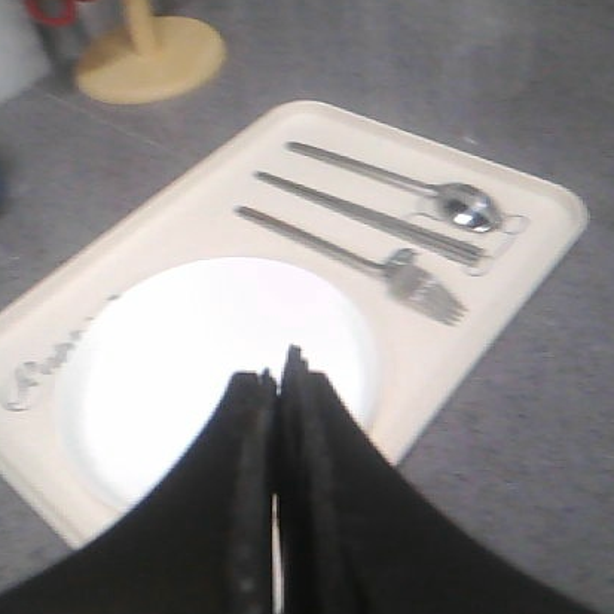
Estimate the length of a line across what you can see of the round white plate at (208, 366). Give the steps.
Actual span ≈ 18.1 cm
Edges: (55, 425), (355, 310)
Span in pixels = √((355 - 55)² + (425 - 310)²) = 321 px
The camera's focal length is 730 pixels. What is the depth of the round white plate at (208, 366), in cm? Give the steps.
Distance from the camera = focal length × actual span / span in pixels = 730 × 18.1 / 321 = 41.2 cm
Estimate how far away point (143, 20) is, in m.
0.693
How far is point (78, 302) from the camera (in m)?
0.494
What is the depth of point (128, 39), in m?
0.744
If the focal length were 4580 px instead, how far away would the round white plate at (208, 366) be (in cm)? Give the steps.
Distance from the camera = focal length × actual span / span in pixels = 4580 × 18.1 / 321 = 258.2 cm
